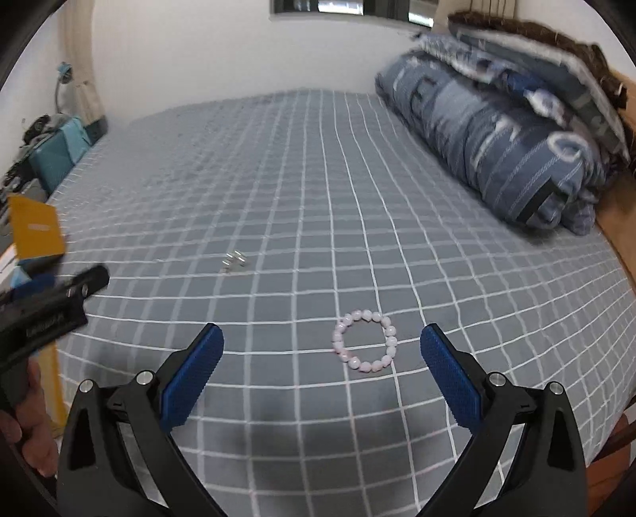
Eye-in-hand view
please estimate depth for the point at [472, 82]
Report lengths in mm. The camera is 412 millimeters from the point at [472, 82].
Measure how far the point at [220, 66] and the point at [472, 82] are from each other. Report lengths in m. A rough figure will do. It's about 0.96 meters.
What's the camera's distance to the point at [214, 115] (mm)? Around 766 millimeters.
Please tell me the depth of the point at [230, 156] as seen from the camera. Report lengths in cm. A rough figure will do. Estimated at 58 centimeters.
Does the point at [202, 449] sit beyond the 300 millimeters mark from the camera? no
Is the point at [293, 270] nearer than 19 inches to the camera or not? yes
